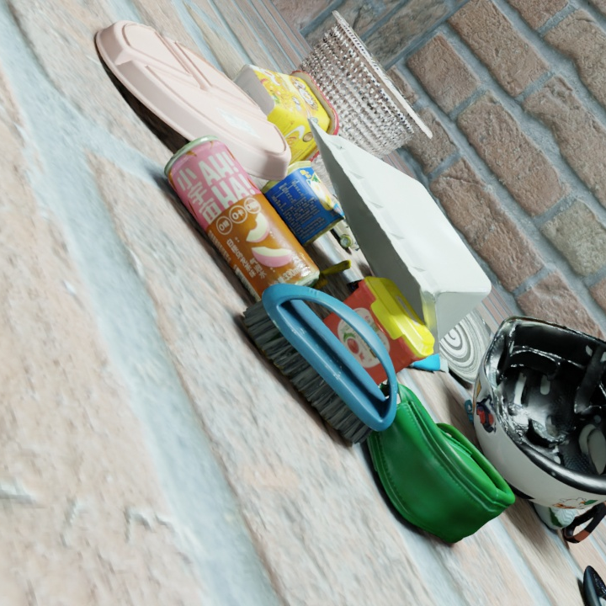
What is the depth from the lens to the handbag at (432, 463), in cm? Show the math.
Opposite edges: (398, 386), (514, 502)
True size parallel to the image plane ≈ 13.8 cm
Size in pixels = √((514 - 398)² + (502 - 386)²) = 164 px
Focal length ≈ 770 px
Depth = focal length · true size / size in pixels = 770 · 13.8 / 164 = 64.8 cm
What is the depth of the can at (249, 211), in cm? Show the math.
Opposite edges: (194, 139), (304, 286)
True size parallel to the image plane ≈ 15.1 cm
Size in pixels = √((304 - 194)² + (286 - 139)²) = 184 px
Depth = focal length · true size / size in pixels = 770 · 15.1 / 184 = 63.2 cm
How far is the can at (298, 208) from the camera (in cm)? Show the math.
Opposite edges: (289, 166), (334, 228)
True size parallel to the image plane ≈ 9.0 cm
Size in pixels = √((334 - 289)² + (228 - 166)²) = 77 px
Depth = focal length · true size / size in pixels = 770 · 9.0 / 77 = 90.0 cm
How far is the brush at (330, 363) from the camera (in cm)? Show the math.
Opposite edges: (267, 287), (392, 422)
True size parallel to the image plane ≈ 14.0 cm
Size in pixels = √((392 - 267)² + (422 - 287)²) = 184 px
Depth = focal length · true size / size in pixels = 770 · 14.0 / 184 = 58.6 cm
